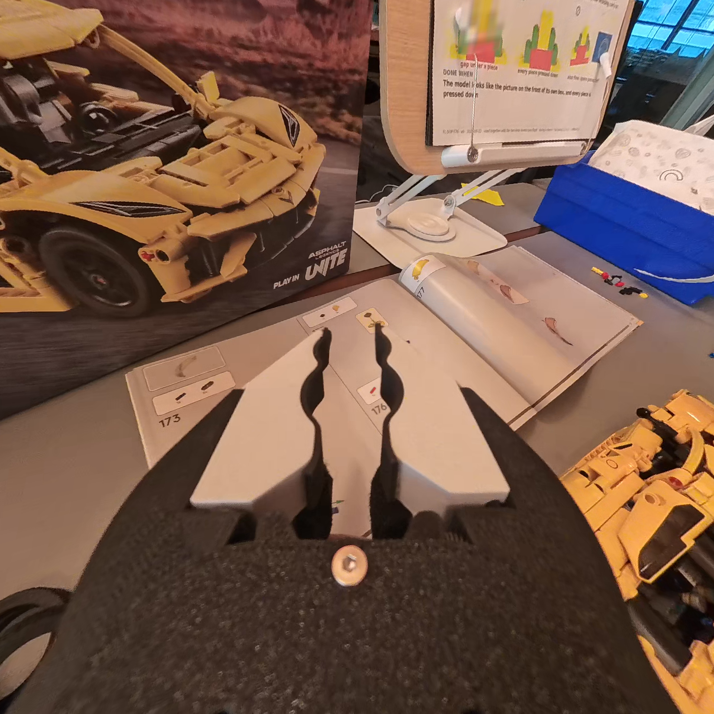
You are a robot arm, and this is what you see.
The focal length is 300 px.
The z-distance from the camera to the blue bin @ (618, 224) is 448 millimetres.
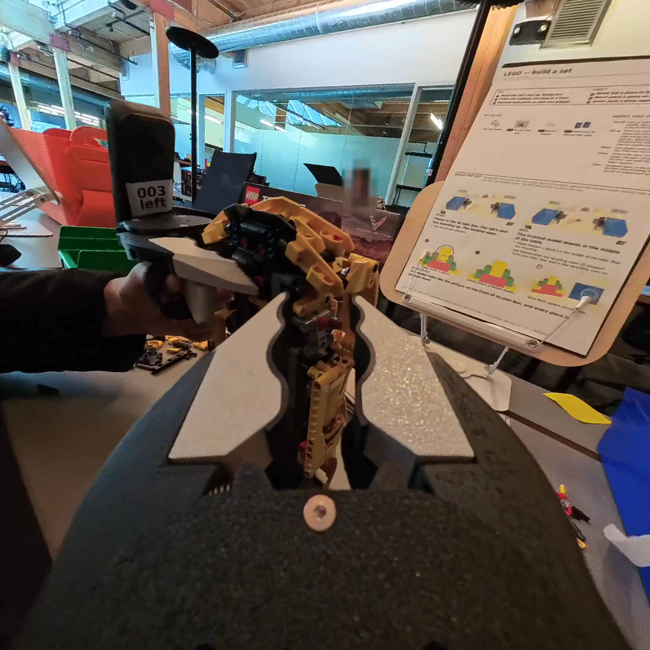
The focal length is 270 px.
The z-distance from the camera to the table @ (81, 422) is 293 millimetres.
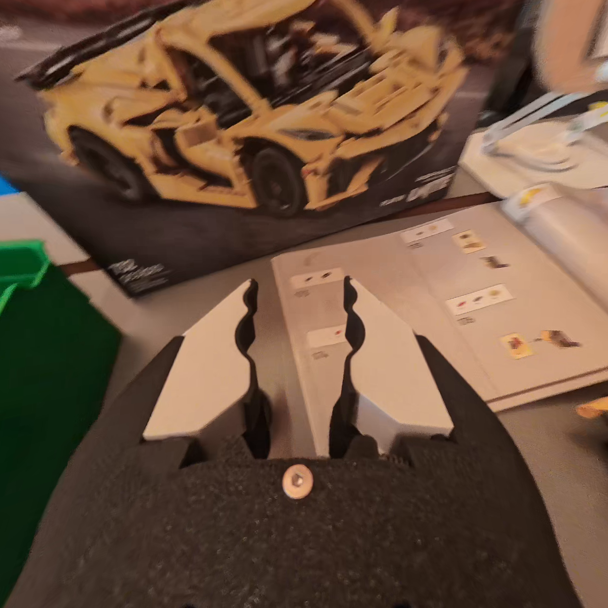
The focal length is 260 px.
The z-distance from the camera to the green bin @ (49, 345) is 152 millimetres.
